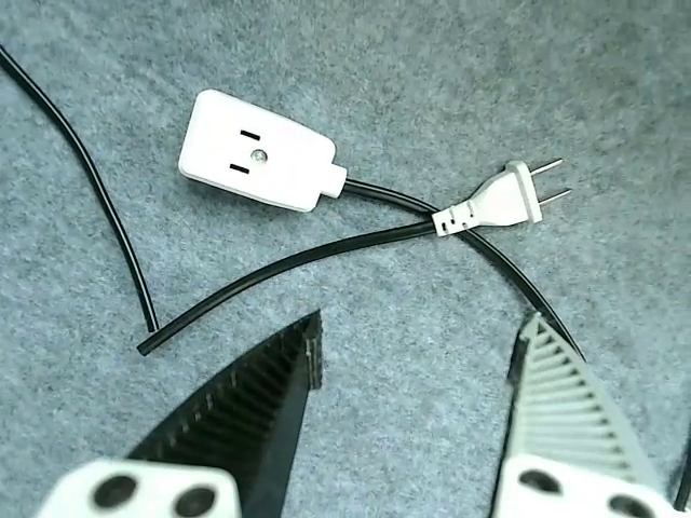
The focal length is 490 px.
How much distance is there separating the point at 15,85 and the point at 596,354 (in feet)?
0.83

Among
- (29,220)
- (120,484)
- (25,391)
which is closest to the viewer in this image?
(120,484)

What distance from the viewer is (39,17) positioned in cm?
16.8

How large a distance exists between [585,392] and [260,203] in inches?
5.19

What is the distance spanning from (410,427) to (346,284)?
77mm

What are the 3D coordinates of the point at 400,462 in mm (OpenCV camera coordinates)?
(25, 96, 230)

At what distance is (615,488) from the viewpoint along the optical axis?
0.07m

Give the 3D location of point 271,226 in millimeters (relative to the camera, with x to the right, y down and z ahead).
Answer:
(-29, -13, 193)

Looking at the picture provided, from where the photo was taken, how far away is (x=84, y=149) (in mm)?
179

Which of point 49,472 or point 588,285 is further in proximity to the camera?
point 49,472

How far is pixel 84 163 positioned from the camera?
18.0 cm

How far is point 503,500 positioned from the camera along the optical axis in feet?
0.23

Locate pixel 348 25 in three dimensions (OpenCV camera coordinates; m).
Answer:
(0.001, -0.081, 0.171)

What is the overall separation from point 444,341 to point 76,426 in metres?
0.17

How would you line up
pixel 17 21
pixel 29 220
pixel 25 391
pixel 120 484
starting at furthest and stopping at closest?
pixel 25 391 → pixel 29 220 → pixel 17 21 → pixel 120 484

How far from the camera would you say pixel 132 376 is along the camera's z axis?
0.21 m

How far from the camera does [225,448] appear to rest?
0.09 metres

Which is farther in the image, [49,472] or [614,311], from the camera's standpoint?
[49,472]

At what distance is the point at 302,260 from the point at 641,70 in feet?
0.47

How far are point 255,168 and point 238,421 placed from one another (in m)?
0.10

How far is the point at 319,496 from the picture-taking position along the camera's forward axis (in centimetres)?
23.6

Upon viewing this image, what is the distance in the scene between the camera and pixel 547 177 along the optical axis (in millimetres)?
189

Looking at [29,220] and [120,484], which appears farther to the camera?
[29,220]
